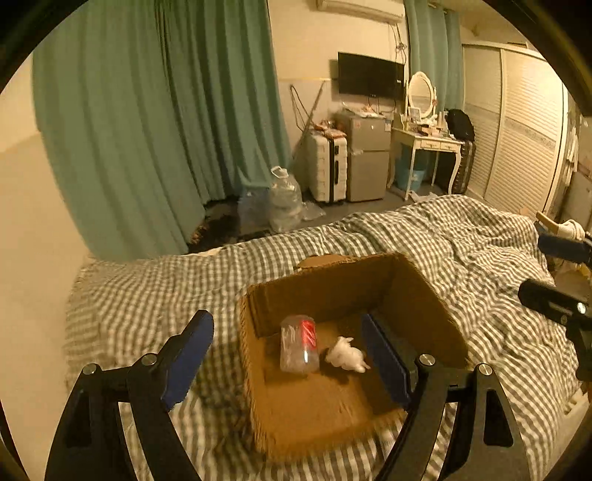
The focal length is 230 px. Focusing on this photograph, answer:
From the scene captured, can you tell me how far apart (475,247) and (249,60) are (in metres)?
2.068

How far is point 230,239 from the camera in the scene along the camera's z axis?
5.783 feet

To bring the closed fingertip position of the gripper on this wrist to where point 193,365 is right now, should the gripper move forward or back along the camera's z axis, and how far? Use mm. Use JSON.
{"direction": "back", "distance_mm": 42}

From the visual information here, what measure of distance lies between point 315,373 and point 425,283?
23.6cm

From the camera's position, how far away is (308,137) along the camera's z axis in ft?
5.998

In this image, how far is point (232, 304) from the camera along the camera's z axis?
1.549 ft

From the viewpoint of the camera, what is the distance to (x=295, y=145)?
2016 mm

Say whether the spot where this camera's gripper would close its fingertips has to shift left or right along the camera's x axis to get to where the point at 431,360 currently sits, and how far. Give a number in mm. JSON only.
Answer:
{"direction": "right", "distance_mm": 60}

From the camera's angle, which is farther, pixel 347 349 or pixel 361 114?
pixel 361 114

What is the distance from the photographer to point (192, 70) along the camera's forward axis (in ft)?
4.620

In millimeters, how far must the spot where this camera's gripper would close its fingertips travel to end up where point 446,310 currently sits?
259

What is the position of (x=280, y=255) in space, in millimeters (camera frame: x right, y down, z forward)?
(-16, 4, 561)

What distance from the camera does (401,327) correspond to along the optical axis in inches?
14.77

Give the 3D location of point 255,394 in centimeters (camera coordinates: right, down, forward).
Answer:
(-3.6, 16.3, 22.6)

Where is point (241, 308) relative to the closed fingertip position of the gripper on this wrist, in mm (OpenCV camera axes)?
(-61, 39, 166)

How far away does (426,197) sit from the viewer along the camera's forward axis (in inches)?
79.45

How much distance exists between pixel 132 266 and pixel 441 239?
0.903 metres

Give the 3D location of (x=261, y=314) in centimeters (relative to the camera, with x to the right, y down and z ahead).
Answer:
(-4.2, 10.1, 36.8)

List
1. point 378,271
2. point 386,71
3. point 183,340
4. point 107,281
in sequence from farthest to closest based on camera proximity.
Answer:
point 386,71, point 107,281, point 378,271, point 183,340

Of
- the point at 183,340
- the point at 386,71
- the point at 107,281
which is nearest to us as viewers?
the point at 183,340

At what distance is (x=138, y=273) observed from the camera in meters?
0.517

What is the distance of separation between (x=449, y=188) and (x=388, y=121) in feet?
3.731

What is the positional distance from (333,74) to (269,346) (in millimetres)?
2231

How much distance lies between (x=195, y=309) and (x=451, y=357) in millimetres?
486

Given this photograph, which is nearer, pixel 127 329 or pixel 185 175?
pixel 127 329

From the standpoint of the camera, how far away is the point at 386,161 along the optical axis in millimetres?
1833

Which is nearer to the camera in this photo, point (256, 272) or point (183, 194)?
point (256, 272)
